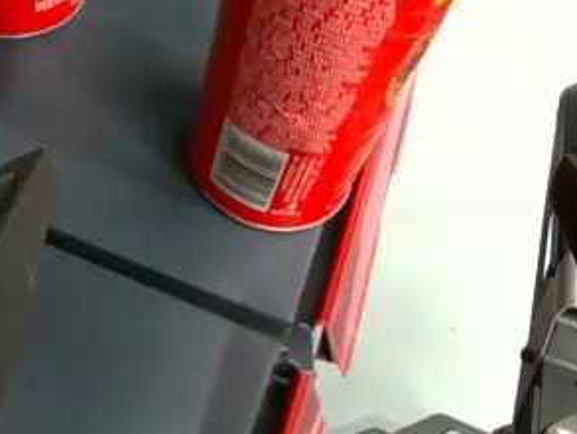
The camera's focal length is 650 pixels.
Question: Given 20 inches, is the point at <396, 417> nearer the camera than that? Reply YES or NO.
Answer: NO

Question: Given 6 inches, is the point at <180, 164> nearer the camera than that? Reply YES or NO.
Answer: NO

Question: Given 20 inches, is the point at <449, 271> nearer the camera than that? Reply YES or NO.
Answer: NO

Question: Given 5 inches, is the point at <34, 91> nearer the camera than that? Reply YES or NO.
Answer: NO

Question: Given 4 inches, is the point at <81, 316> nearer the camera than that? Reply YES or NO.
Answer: NO

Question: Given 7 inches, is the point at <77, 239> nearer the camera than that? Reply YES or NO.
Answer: NO

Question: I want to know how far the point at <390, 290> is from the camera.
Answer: ~44.5 inches

